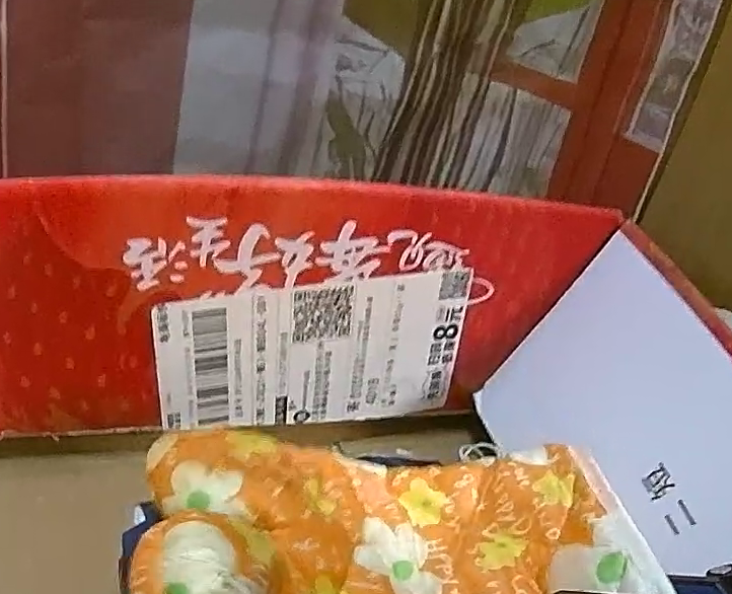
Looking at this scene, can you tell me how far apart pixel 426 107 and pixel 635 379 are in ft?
0.891

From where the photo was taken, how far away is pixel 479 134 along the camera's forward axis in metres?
0.519

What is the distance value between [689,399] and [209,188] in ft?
0.610

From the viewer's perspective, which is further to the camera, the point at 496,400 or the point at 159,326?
the point at 496,400

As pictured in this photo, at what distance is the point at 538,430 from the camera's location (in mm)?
310

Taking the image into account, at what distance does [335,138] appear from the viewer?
0.488 m

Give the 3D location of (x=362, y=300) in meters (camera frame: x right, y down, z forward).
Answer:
(-0.001, 0.001, 0.283)

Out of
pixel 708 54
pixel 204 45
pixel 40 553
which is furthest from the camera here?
pixel 708 54

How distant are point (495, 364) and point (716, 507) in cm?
12.3

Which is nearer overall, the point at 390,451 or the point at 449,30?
the point at 390,451

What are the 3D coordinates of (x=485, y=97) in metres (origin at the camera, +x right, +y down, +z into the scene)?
(0.085, -0.139, 0.505)

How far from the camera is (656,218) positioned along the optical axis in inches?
23.92

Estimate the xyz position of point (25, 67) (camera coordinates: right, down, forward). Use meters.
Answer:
(-0.185, -0.140, 0.386)

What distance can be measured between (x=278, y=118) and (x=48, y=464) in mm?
278

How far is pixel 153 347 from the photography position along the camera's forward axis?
0.261m

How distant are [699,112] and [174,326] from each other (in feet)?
1.578

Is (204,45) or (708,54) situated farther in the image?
(708,54)

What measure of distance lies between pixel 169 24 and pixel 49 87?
0.258 feet

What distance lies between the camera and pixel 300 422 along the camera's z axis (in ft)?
1.037

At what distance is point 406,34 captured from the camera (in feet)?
1.508

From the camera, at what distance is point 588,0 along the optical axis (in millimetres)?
479

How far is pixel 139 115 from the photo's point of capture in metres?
0.433

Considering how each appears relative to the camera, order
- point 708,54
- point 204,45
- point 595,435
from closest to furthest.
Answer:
point 595,435 < point 204,45 < point 708,54
